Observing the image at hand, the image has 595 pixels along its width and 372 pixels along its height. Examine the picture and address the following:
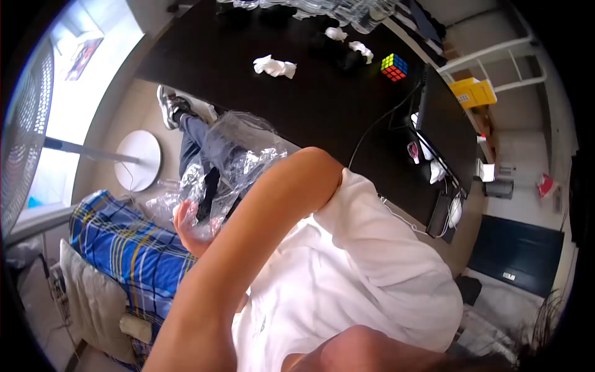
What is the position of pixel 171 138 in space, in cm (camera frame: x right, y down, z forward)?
(-65.1, -32.2, 84.3)

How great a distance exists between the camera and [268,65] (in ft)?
1.028

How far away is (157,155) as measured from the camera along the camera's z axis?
0.814 m

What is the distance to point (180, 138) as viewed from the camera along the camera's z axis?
0.839 m

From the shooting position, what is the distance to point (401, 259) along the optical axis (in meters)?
0.176

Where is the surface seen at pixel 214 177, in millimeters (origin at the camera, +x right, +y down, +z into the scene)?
(-192, -52, 445)

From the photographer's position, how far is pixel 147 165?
797mm

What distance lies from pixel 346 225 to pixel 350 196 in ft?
0.111

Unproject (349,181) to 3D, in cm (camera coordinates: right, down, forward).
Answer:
(7.0, -2.1, 22.5)

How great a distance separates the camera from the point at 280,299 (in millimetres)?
358

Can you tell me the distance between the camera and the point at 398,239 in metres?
0.183

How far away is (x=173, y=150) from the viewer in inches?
33.91

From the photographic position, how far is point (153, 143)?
2.594 feet
